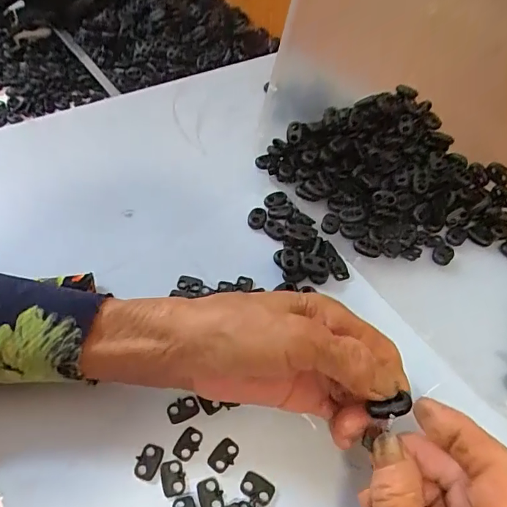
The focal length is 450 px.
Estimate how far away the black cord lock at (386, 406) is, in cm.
21.9
